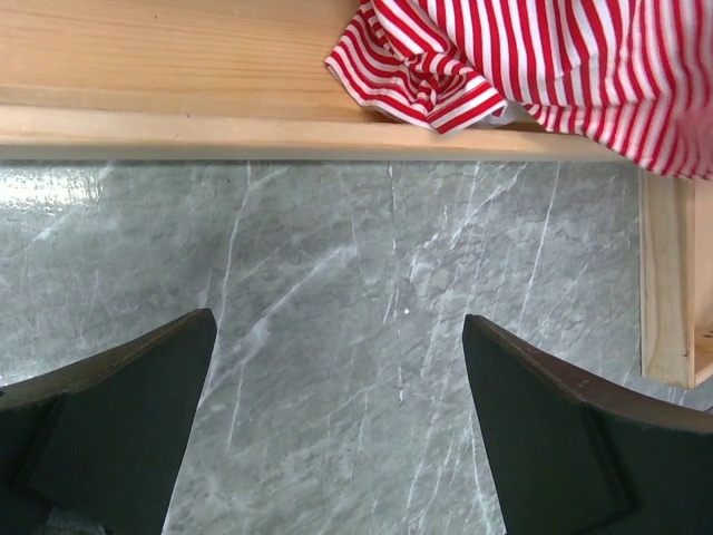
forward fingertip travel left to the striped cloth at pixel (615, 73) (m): 0.141
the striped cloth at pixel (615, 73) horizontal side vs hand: right
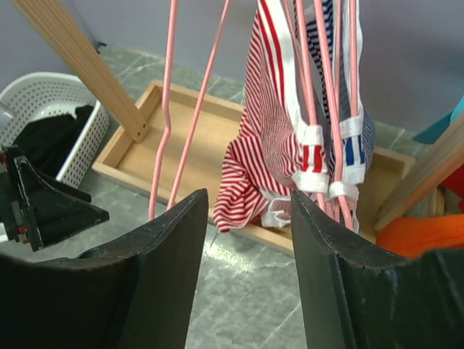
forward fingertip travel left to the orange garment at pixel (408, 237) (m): 0.060
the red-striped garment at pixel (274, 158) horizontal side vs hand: right
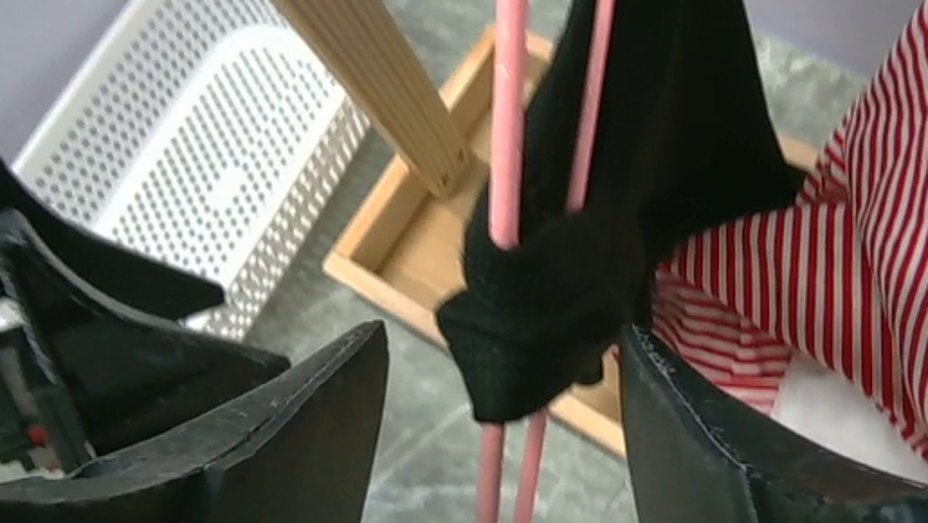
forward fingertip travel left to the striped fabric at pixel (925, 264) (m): 0.087
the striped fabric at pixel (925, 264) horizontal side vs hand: right
